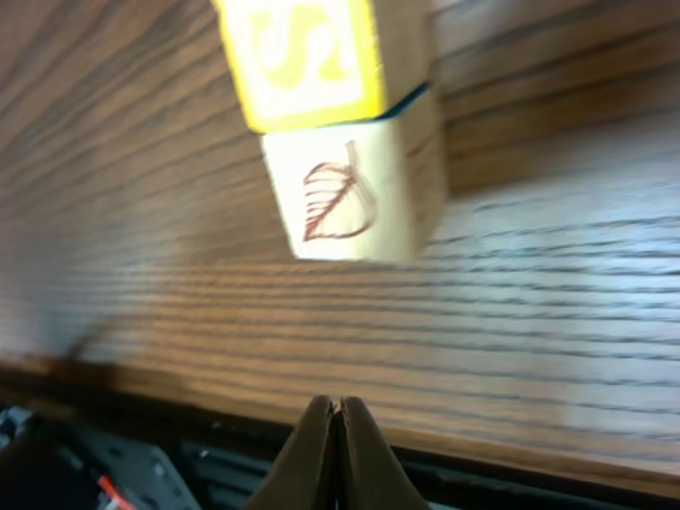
Can you measure the cream block located at (353, 191) to the yellow-faced block located at (309, 51)?
27mm
how far between the point at (295, 340) and the point at (636, 210)
119mm
Give the 3D distance separating the point at (343, 121) and the point at (655, 159).
66mm
What's the camera's distance to the cream block located at (353, 191)?
93mm
